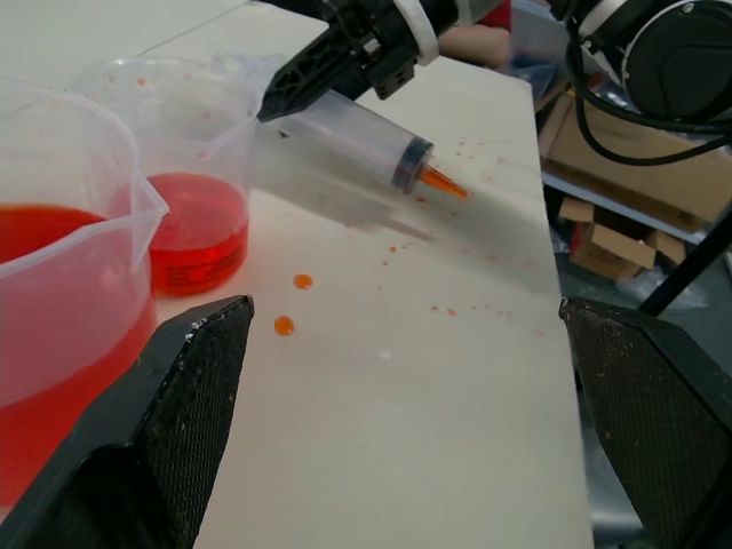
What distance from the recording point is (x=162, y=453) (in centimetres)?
6.0

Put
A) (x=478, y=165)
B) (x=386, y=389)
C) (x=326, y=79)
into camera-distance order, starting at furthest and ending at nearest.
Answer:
1. (x=478, y=165)
2. (x=326, y=79)
3. (x=386, y=389)

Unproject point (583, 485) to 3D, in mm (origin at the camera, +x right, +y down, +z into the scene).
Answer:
(93, 89, 192)

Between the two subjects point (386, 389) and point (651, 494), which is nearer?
point (651, 494)

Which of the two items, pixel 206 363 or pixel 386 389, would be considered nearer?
pixel 206 363

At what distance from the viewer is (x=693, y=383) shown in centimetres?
6.5

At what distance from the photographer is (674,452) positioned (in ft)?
0.220

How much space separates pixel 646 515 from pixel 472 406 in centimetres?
13.6

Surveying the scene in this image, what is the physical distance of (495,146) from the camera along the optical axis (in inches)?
16.64

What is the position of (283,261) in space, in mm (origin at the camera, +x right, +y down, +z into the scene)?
(-46, -9, 248)

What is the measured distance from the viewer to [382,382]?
204 millimetres

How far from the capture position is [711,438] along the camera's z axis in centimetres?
6.2

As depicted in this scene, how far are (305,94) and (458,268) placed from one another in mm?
137

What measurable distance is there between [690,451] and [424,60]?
253mm

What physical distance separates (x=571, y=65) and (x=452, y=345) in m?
0.196

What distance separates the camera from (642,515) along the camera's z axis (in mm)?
73

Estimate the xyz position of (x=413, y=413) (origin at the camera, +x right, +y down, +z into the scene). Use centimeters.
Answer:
(2.0, 5.9, 19.7)

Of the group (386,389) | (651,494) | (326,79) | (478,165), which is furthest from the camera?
(478,165)

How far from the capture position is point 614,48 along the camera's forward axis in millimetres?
252

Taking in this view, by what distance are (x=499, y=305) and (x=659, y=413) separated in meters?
0.194

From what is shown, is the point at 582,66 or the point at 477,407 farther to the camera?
the point at 582,66

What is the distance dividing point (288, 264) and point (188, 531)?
18.6 cm

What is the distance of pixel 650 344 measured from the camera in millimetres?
73
